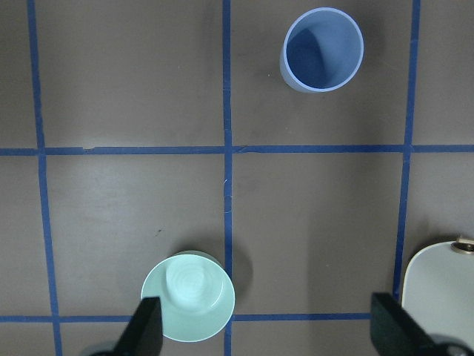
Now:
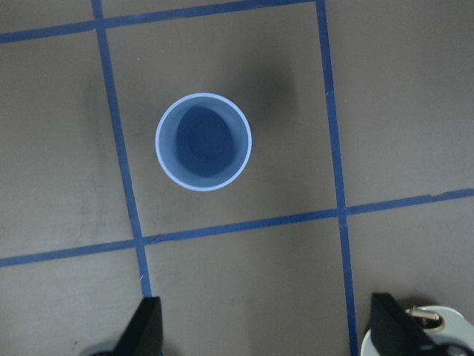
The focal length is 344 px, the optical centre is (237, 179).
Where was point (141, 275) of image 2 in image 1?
[225, 179]
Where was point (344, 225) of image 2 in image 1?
[407, 161]
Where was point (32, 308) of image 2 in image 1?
[129, 194]
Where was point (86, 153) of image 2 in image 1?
[196, 65]
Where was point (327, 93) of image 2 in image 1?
[412, 40]
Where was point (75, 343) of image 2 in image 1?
[160, 230]
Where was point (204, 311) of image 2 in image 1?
[273, 219]
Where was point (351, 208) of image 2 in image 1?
[416, 146]
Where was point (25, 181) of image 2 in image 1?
[142, 82]
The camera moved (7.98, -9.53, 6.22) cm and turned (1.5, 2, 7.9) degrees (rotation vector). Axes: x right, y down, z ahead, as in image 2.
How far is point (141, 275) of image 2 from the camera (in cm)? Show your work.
Same point in image 1: (225, 179)
Lens distortion: small
With the camera's turn undone = (225, 179) rotated by (-1.5, -2, -7.9) degrees = (214, 190)
Shift in y = 190 - 275 = -85 px
Pixels from centre = 190 - 179 = 11 px
Depth = (focal length * move down - pixels from centre * move ahead) / shift = (344 * (-9.53) - 11 * 6.22) / (-85) = (-3278.32 - 68.42) / (-85) = -3346.74 / (-85) = 39.4 cm
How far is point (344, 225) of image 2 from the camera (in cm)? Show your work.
Same point in image 1: (407, 161)
Lens distortion: small
With the camera's turn undone = (407, 161) rotated by (-1.5, -2, -7.9) degrees = (389, 148)
Shift in y = 148 - 225 = -77 px
Pixels from centre = 148 - 179 = -31 px
Depth = (focal length * move down - pixels from centre * move ahead) / shift = (344 * (-9.53) - (-31) * 6.22) / (-77) = (-3278.32 - (-192.82)) / (-77) = -3085.5 / (-77) = 40.1 cm
